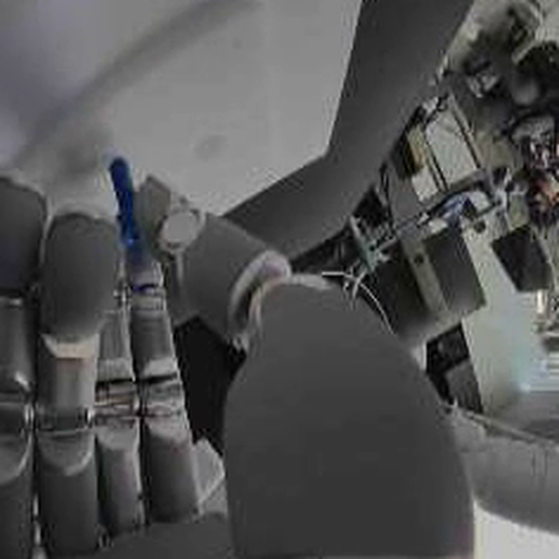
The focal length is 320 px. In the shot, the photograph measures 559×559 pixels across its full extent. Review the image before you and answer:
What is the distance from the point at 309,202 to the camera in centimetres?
35.8

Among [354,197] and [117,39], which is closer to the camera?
[117,39]

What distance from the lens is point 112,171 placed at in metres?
0.109

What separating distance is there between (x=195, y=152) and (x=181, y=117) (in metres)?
0.028

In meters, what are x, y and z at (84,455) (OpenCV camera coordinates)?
(-0.049, 0.036, 0.065)

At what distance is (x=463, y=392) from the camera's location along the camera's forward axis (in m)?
3.003

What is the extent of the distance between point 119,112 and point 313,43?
85mm

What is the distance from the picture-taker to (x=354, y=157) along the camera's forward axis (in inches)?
11.91

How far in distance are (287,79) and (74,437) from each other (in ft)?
0.475

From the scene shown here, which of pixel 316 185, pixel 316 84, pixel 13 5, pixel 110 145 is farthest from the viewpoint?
pixel 316 185

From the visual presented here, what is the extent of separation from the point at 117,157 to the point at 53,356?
0.252 ft

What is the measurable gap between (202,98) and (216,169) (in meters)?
0.060

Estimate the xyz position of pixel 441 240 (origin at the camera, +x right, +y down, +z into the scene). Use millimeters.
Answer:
(665, -138, 1247)

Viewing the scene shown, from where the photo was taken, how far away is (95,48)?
0.245 ft

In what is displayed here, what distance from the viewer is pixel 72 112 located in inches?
3.34

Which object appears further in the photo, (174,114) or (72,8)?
(174,114)

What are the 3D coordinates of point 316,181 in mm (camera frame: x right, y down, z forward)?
(37, -76, 307)

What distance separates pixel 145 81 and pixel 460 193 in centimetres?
131.6

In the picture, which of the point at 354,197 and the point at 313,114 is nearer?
the point at 313,114

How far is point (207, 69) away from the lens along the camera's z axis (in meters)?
0.107

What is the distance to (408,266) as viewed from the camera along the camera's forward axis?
1247mm

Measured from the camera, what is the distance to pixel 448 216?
141.8cm

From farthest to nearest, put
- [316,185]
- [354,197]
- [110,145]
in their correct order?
[354,197] → [316,185] → [110,145]
